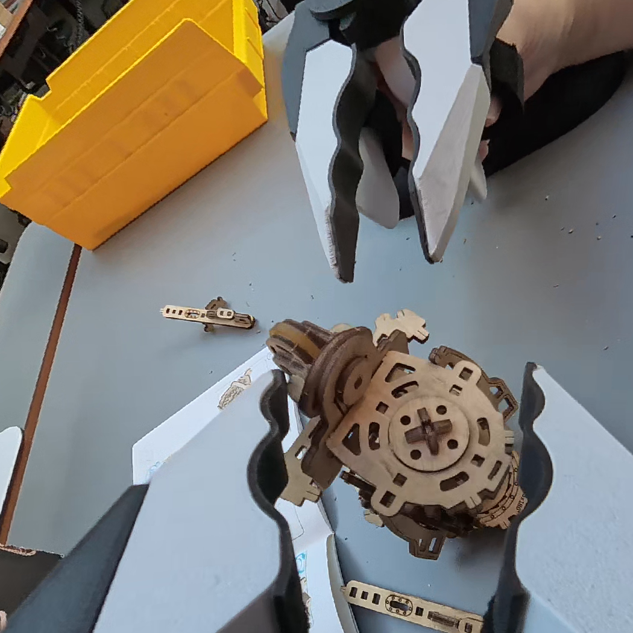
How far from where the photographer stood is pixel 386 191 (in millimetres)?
237

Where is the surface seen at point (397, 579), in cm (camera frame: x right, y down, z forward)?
(3.7, 11.8, 19.9)

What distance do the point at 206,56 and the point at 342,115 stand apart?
1.117 feet

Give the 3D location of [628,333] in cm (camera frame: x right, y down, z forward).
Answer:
(14.2, 0.6, 19.9)

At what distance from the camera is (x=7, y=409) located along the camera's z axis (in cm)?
55.5

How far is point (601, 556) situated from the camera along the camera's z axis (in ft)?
0.205

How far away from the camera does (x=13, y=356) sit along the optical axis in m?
0.621

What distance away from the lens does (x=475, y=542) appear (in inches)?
7.35

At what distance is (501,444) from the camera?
12.5 centimetres

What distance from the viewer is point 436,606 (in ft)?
0.575

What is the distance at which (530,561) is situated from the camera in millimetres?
64

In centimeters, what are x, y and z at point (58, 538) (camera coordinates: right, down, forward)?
(-18.4, 16.7, 37.6)

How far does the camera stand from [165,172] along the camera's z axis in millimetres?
585
